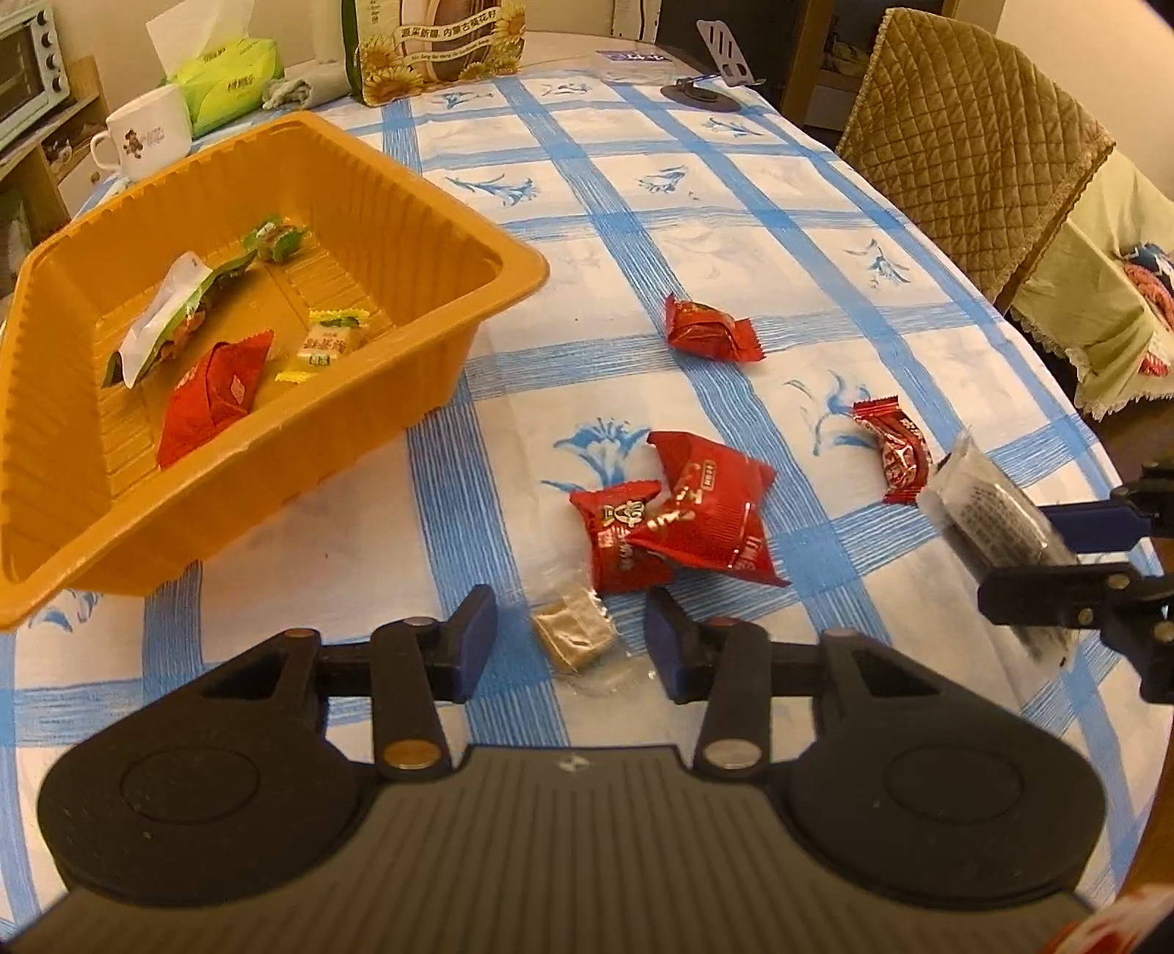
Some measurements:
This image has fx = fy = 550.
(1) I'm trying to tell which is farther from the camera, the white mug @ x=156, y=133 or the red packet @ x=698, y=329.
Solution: white mug
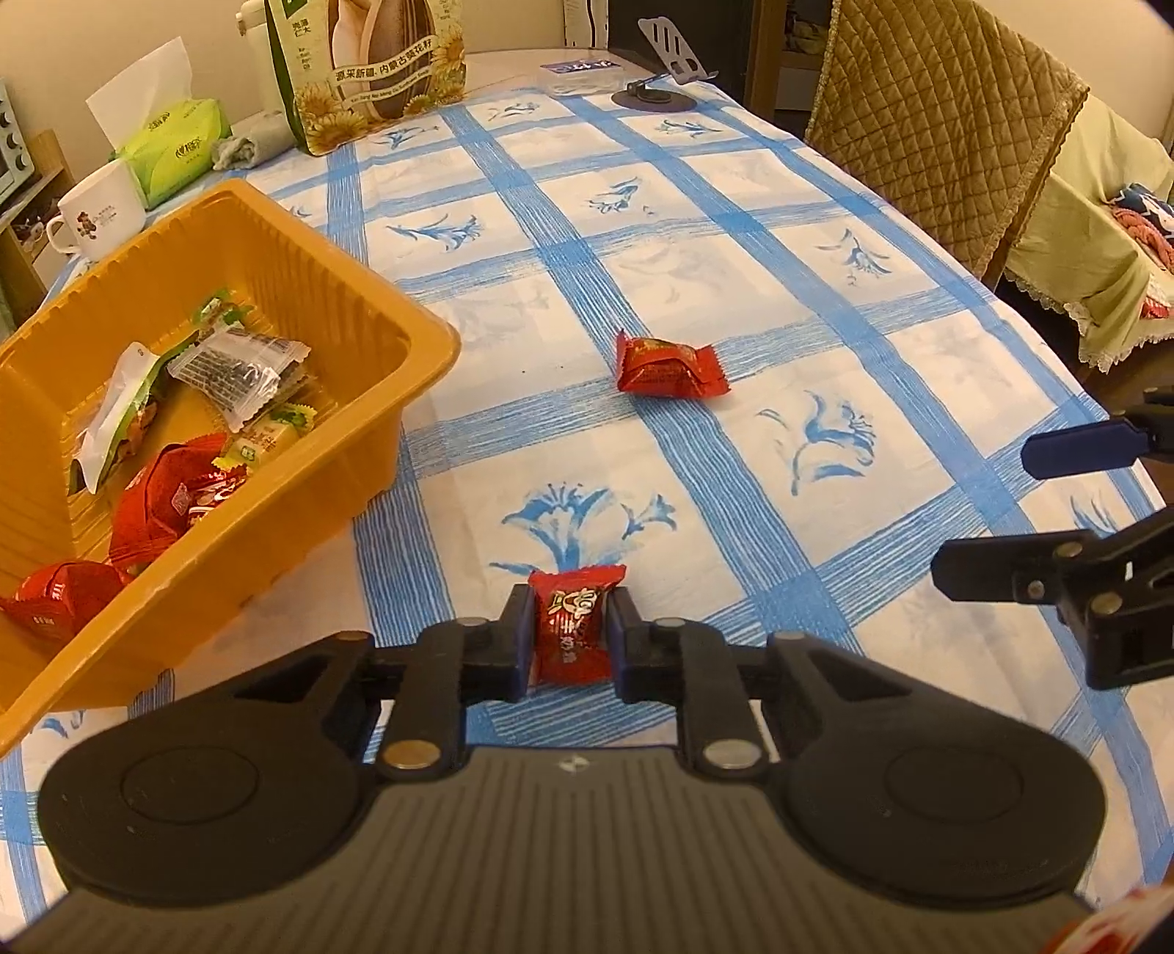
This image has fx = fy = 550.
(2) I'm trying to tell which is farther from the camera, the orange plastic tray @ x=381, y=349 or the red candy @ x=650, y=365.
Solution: red candy
